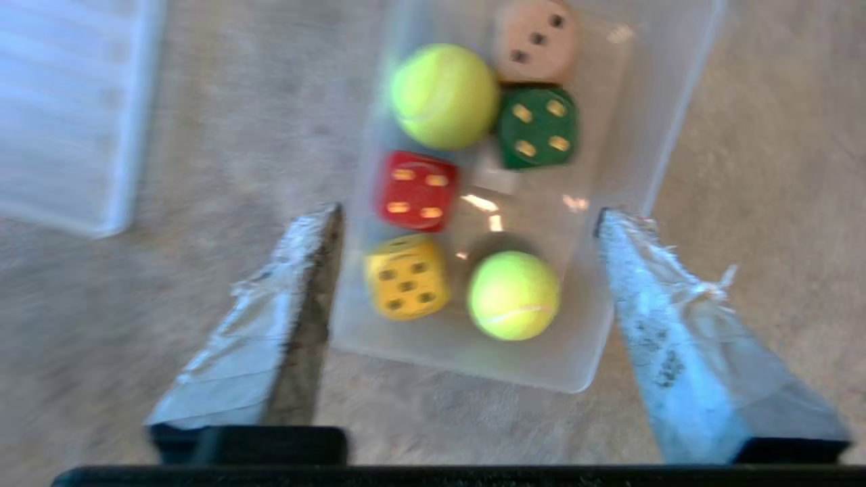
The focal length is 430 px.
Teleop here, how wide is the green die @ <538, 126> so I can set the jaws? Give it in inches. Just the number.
2.2

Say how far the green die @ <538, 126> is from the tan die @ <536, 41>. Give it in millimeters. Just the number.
53

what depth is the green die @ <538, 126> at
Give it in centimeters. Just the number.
28.4

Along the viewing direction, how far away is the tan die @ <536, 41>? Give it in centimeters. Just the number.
27.6

